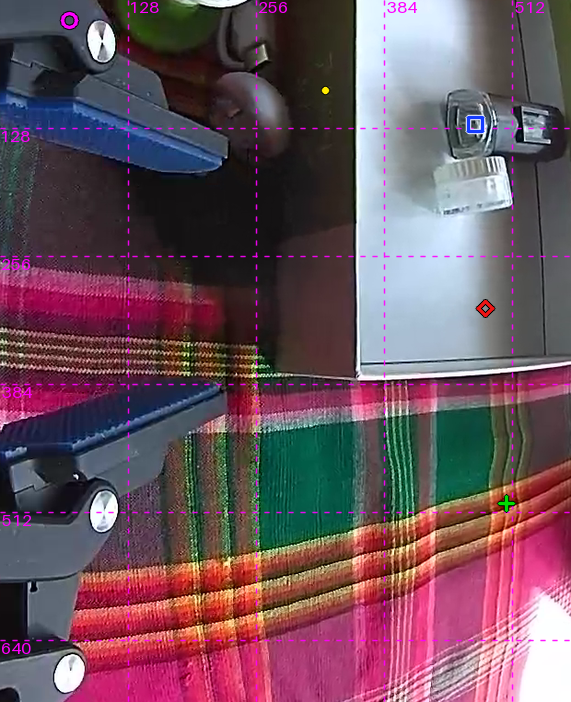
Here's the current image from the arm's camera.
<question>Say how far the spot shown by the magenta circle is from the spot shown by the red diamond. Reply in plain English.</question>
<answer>The actual distance between the spot shown by the magenta circle and the spot shown by the red diamond is close to 18.7 cm.</answer>
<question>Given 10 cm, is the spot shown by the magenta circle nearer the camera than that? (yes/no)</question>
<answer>yes</answer>
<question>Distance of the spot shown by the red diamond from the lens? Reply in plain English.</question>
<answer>The z-distance from the camera to the spot shown by the red diamond is 21.4 cm.</answer>
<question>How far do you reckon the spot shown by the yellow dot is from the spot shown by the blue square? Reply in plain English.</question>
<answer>The distance from the spot shown by the yellow dot to the spot shown by the blue square is 8.0 cm.</answer>
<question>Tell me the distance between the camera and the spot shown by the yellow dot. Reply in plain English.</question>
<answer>From the lens, the spot shown by the yellow dot is about 14.1 cm away.</answer>
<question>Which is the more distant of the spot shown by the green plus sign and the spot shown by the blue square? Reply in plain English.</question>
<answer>Of the spot shown by the green plus sign and the spot shown by the blue square, the camera is farther from the spot shown by the green plus sign.</answer>
